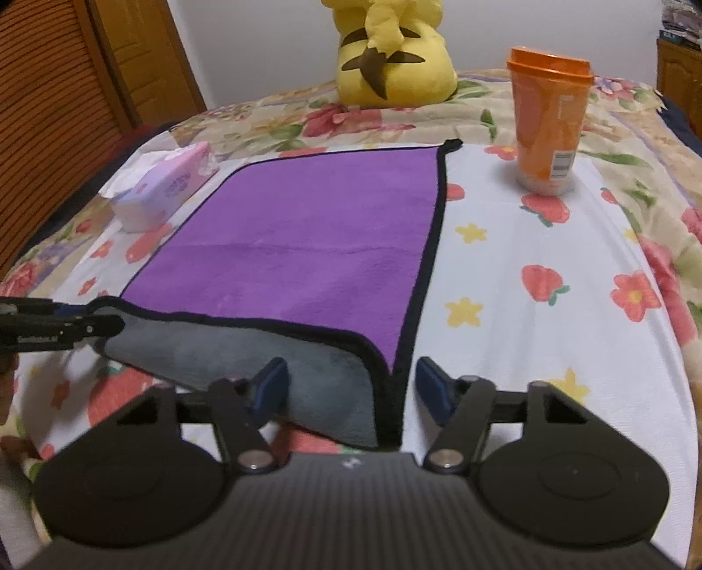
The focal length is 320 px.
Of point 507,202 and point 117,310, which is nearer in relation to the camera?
point 117,310

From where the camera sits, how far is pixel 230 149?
59.8cm

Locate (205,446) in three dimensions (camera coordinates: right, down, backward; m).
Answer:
(-0.084, 0.092, -0.156)

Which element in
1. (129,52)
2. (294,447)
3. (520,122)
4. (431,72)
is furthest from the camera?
(129,52)

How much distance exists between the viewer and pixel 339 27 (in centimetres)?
50.7

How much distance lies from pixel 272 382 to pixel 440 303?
0.412 ft

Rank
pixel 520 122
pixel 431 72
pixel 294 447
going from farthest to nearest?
1. pixel 431 72
2. pixel 520 122
3. pixel 294 447

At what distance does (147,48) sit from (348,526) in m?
2.02

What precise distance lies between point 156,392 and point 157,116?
6.047 feet

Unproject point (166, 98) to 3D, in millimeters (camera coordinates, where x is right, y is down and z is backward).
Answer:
(-1021, -1033, -1348)

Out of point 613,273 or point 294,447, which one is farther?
point 613,273

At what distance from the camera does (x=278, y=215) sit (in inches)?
12.16

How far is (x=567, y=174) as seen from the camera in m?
0.24

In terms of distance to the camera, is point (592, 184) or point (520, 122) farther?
point (592, 184)

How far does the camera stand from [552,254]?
0.21 m

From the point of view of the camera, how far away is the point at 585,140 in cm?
36.4

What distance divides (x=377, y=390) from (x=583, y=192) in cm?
29.0

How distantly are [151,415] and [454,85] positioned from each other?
2.318 feet

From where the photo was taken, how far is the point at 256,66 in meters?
1.42

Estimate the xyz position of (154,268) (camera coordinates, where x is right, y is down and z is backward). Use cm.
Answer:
(-20.9, -1.9, -29.6)

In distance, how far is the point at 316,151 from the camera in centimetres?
42.2

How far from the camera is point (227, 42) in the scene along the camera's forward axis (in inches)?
51.89

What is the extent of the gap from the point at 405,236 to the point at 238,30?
1.79 metres
